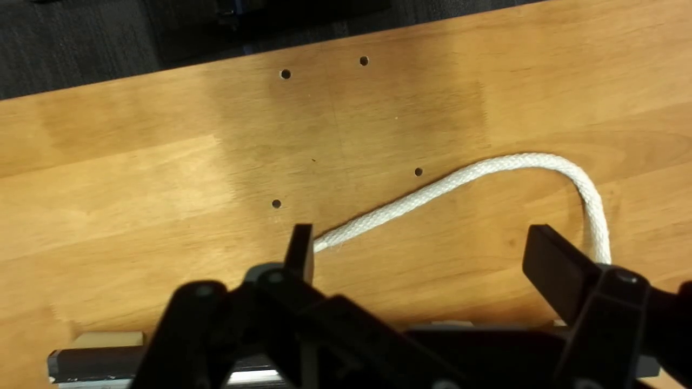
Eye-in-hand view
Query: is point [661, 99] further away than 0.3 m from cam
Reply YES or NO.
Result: YES
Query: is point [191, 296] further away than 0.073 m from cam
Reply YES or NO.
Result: YES
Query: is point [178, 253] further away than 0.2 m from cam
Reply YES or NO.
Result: YES
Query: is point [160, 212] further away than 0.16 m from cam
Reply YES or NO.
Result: YES
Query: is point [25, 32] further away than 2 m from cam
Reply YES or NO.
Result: NO
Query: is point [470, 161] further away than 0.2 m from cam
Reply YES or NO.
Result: YES
